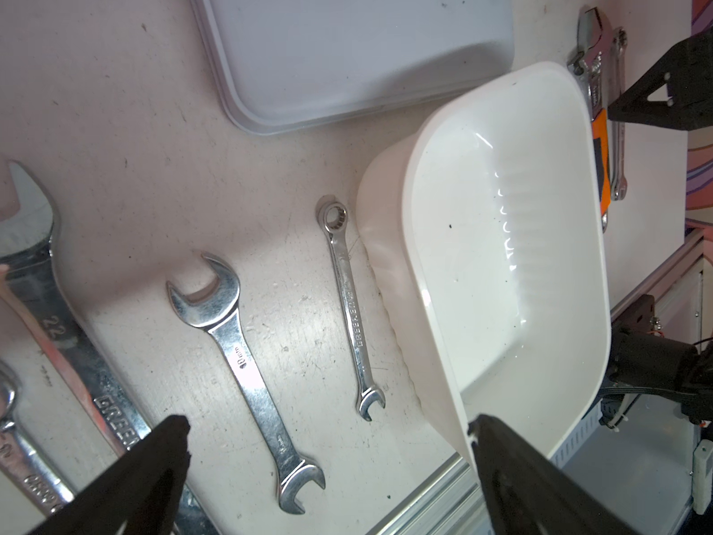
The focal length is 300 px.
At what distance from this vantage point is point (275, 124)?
143 mm

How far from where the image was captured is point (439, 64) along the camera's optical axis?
7.31 inches

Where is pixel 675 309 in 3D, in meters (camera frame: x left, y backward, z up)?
(-0.482, -0.506, -0.059)

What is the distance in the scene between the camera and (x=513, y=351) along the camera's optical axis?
30.2 cm

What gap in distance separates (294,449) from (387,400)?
0.08 m

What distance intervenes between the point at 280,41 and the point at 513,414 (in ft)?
0.96

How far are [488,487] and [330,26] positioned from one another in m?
0.19

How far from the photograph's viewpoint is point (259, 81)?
135 millimetres

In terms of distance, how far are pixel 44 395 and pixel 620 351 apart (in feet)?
1.72

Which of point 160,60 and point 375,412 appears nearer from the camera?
point 160,60

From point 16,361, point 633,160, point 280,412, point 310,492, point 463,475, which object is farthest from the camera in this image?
point 633,160

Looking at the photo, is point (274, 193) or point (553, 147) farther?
point (553, 147)

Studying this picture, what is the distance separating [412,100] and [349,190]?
0.206 feet

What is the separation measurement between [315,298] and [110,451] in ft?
0.43

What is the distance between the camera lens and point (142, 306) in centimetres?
14.2

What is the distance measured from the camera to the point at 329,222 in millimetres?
189

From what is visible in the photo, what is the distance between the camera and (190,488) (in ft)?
0.54

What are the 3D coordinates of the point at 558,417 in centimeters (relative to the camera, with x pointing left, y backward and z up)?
(-15.4, -24.8, -10.8)

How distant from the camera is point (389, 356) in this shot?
22.9cm

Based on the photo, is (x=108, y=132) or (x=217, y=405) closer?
(x=108, y=132)

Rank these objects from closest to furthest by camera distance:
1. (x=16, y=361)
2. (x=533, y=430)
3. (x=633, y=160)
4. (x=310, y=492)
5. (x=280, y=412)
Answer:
1. (x=16, y=361)
2. (x=280, y=412)
3. (x=310, y=492)
4. (x=533, y=430)
5. (x=633, y=160)

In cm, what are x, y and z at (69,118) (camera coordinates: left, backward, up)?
(12.5, -11.9, 6.1)

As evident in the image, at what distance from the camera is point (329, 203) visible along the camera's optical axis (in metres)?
0.18
